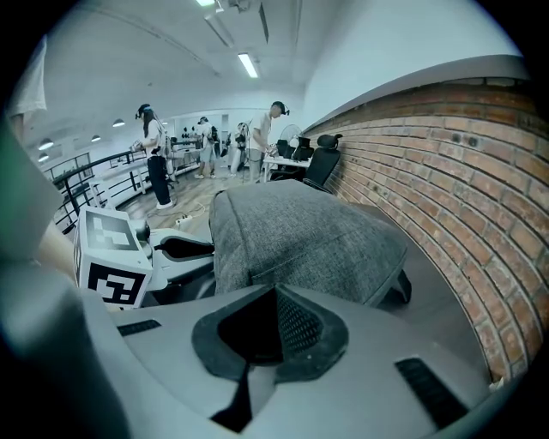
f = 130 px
<question>Tell me which of the surface at 323,158 and the surface at 304,148 sits nearer to the lens.</question>
<answer>surface at 323,158</answer>
<question>Which has the larger distance to the camera, the surface at 296,111 or the surface at 191,229?</question>
<answer>surface at 296,111</answer>
<question>What's the camera's distance to the surface at 159,225, in feet? Digits only.</question>
<answer>4.6</answer>
<question>Tell me the distance from the viewpoint to the surface at 171,237. [feet] Digits only.</question>
<answer>0.5</answer>
<question>Give me the depth of the surface at 373,176. [feet] Digits only.</question>
<answer>2.2</answer>
<question>Report the point-to-point distance between the surface at 373,176 and the surface at 159,225. [feet] Digits only.</question>
<answer>7.7</answer>
